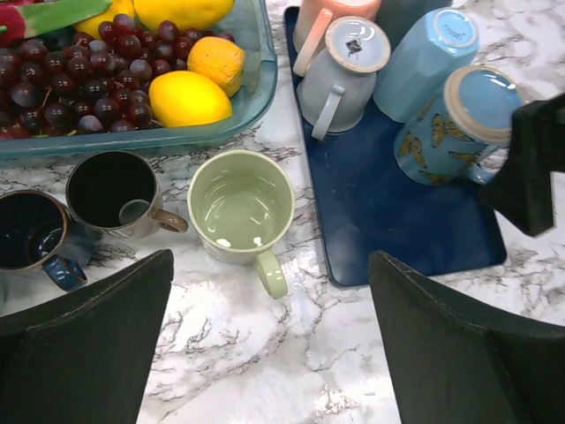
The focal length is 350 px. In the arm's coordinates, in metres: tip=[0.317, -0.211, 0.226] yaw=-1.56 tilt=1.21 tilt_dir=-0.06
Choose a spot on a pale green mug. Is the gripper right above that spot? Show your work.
Pale green mug: pixel (240, 206)
Going straight down, the gripper lands at: (242, 301)
Error right in the picture ≈ -0.006 m
Error up in the picture ≈ 0.099 m
Picture right, in the arm's axes = (cos(yaw), sin(yaw)) = (cos(-1.56), sin(-1.56)) = (0.011, -1.000)
Picture up, in the arm's axes = (-sin(yaw), cos(yaw)) = (1.000, 0.011)
Move = error right × picture right + error up × picture up = -0.006 × (0.011, -1.000) + 0.099 × (1.000, 0.011) = (0.099, 0.007) m
New position = tip + move = (0.317, -0.211) + (0.099, 0.007) = (0.416, -0.204) m
Length of the move = √(0.099² + 0.007²) = 0.099 m
Lined up (within 0.02 m)? 0.099 ≥ 0.02, so no
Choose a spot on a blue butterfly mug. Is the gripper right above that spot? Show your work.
Blue butterfly mug: pixel (459, 124)
Going straight down, the gripper lands at: (242, 301)
Error right in the picture ≈ 0.181 m
Error up in the picture ≈ 0.147 m
Picture right, in the arm's axes = (cos(yaw), sin(yaw)) = (cos(-1.56), sin(-1.56)) = (0.011, -1.000)
Picture up, in the arm's axes = (-sin(yaw), cos(yaw)) = (1.000, 0.011)
Move = error right × picture right + error up × picture up = 0.181 × (0.011, -1.000) + 0.147 × (1.000, 0.011) = (0.149, -0.179) m
New position = tip + move = (0.317, -0.211) + (0.149, -0.179) = (0.466, -0.390) m
Length of the move = √(0.149² + (-0.179)²) = 0.233 m
Lined up (within 0.02 m)? 0.233 ≥ 0.02, so no
